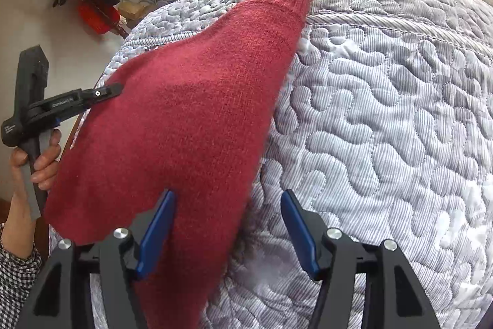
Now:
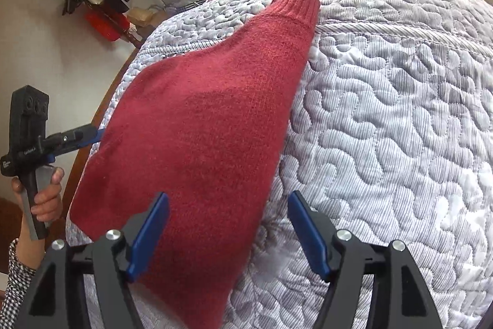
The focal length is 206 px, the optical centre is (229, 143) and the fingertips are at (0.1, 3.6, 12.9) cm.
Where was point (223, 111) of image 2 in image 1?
[193, 108]
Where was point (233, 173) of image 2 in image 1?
[201, 180]
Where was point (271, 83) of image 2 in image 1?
[250, 75]
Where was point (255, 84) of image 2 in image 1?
[231, 77]
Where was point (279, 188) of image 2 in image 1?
[259, 196]
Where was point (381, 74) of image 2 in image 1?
[380, 70]
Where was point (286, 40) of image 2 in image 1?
[271, 28]
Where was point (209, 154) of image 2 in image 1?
[177, 157]
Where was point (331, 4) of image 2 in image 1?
out of view
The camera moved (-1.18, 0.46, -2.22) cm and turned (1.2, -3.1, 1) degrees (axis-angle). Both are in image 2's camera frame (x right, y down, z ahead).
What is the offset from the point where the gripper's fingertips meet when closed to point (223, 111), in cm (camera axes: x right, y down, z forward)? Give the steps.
Match in image 1: (193, 108)
Lens distortion: small
With the camera's turn undone = (193, 108) rotated by (-1.2, 3.1, -1) degrees = (204, 113)
Parallax in x = 204 - 223 = -19 px
Pixels from centre = 204 - 229 = -25 px
Depth = (focal length · move right - pixels from centre · move ahead) / parallax = (206 · (-1.18) - (-25) · (-2.22)) / (-19) = (-243.08 - 55.5) / (-19) = -298.58 / (-19) = 15.7 cm
Right of the camera = (x - centre x) · depth / focal length = (223 - 229) · 15.7 / 206 = -0.5 cm
Down from the camera = (y - centre y) · depth / focal length = (111 - 143) · 15.7 / 206 = -2.4 cm
Offset = (right, down, depth) - fingertips = (-0.5, -2.4, 15.7) - (0.1, 3.6, 12.9) = (-0.6, -6.0, 2.8) cm
Would the fingertips close on that exact spot? no
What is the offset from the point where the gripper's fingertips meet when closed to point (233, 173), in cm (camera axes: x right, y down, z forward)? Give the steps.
Match in image 1: (201, 180)
Lens distortion: small
With the camera's turn undone = (201, 180) rotated by (-1.2, 3.1, -1) degrees = (213, 185)
Parallax in x = 213 - 233 = -20 px
Pixels from centre = 213 - 229 = -16 px
Depth = (focal length · move right - pixels from centre · move ahead) / parallax = (206 · (-1.18) - (-16) · (-2.22)) / (-20) = (-243.08 - 35.52) / (-20) = -278.6 / (-20) = 13.9 cm
Right of the camera = (x - centre x) · depth / focal length = (233 - 229) · 13.9 / 206 = 0.3 cm
Down from the camera = (y - centre y) · depth / focal length = (173 - 143) · 13.9 / 206 = 2.0 cm
Offset = (right, down, depth) - fingertips = (0.3, 2.0, 13.9) - (0.1, 3.6, 12.9) = (0.2, -1.6, 1.0) cm
Would the fingertips close on that exact spot? maybe
